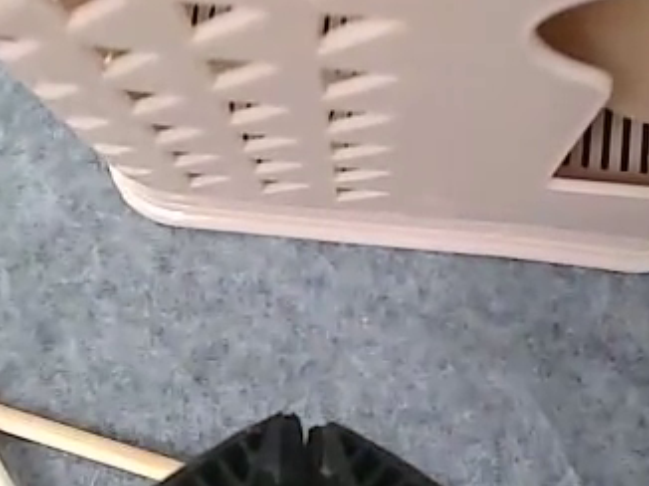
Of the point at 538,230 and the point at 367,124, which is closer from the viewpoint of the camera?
the point at 367,124

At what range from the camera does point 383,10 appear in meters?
0.102

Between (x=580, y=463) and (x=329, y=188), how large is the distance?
0.087 meters

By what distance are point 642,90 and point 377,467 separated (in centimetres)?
6.6

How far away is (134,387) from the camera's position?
211 mm

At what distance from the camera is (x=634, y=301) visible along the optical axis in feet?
0.683

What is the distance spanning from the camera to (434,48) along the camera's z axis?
109 mm

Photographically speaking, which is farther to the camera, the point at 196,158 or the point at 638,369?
the point at 638,369

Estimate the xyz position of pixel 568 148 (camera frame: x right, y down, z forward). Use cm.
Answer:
(3.8, -1.5, 13.9)

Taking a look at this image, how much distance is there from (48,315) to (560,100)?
141mm

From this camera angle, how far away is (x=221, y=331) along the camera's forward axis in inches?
8.38

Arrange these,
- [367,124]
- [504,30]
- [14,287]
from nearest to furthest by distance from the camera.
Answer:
[504,30]
[367,124]
[14,287]

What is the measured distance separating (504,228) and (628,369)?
0.046 m

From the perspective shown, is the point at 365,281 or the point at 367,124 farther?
the point at 365,281

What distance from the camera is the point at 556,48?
11.0cm

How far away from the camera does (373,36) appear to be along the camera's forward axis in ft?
0.357

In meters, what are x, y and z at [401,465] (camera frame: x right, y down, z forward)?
(0.010, 0.030, 0.119)

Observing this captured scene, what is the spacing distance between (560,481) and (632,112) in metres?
0.097

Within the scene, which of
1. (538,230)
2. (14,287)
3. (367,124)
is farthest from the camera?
(14,287)

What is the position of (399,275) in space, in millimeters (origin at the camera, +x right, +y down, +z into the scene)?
(18, 8, 213)

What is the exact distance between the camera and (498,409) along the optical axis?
205 mm

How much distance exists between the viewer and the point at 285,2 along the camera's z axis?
0.338 ft
